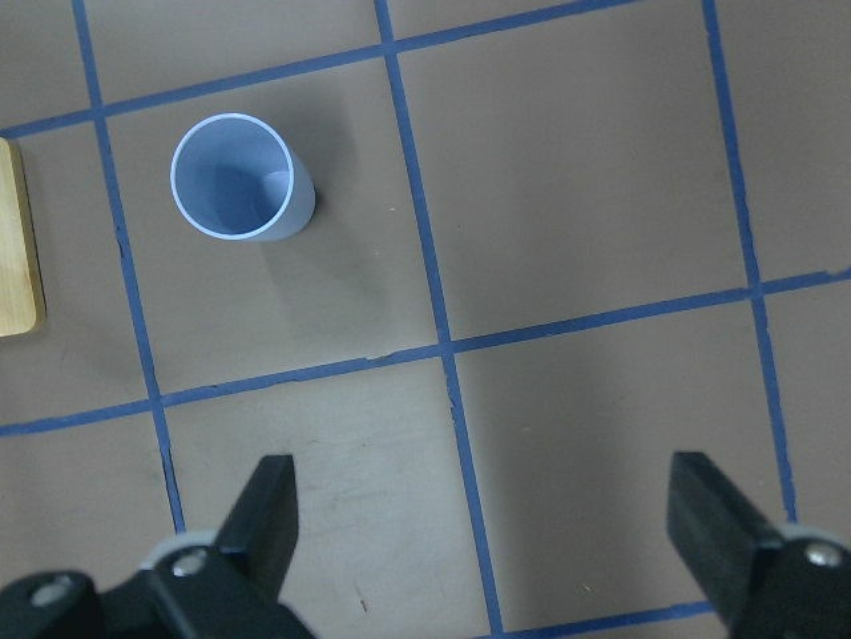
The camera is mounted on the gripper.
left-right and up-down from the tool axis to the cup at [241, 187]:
left 17 centimetres; up 7 centimetres
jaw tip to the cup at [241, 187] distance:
37 centimetres
